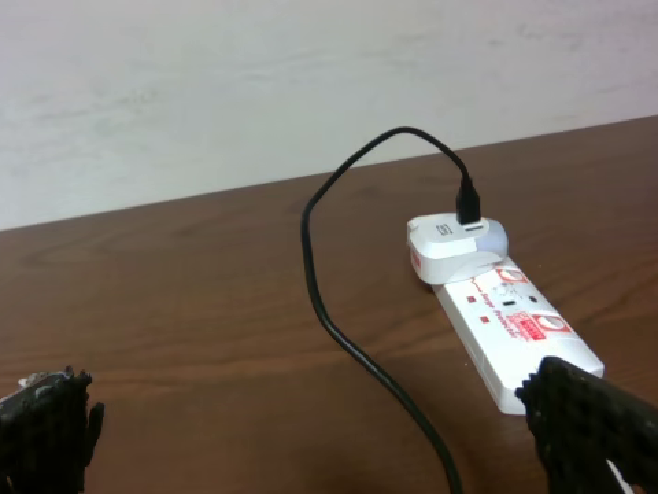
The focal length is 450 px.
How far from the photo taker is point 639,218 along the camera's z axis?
1.421ft

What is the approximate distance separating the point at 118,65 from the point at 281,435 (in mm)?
470

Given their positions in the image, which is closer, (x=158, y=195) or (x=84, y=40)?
(x=84, y=40)

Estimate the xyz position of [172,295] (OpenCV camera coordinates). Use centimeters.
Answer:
(-14.9, 4.6, 41.3)

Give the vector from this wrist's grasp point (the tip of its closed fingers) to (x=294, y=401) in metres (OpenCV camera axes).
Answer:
(-0.016, 0.068, 0.201)

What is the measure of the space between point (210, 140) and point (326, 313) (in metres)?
0.329

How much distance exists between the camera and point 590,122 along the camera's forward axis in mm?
632

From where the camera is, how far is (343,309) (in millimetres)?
366

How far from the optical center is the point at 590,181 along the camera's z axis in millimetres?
503

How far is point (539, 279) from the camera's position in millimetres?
376

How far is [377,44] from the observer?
0.543 metres

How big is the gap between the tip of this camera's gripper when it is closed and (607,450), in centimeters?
5.6

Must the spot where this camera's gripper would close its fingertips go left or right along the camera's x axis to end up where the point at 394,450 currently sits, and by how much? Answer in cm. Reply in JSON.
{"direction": "right", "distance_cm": 4.4}

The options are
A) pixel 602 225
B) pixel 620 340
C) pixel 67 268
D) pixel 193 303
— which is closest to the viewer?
pixel 620 340

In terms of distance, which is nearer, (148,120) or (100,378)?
(100,378)

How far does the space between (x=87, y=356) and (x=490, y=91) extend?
55.7cm

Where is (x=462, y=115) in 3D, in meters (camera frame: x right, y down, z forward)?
(0.176, -0.174, 0.604)

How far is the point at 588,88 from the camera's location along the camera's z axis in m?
0.607

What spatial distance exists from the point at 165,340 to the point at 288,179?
319 millimetres

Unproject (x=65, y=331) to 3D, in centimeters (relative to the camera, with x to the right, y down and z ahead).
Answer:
(-24.2, 7.8, 39.0)

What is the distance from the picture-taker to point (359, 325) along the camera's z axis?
348 mm

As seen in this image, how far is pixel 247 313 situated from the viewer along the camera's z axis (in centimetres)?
37.7

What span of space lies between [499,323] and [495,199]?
0.752 ft

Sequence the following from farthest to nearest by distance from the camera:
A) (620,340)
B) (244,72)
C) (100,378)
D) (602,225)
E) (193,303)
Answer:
(244,72) → (602,225) → (193,303) → (100,378) → (620,340)

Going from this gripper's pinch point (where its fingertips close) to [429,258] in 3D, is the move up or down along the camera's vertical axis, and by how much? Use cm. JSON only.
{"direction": "up", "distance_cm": 2.6}

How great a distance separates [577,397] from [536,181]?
1.593 ft

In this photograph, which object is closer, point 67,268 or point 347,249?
point 347,249
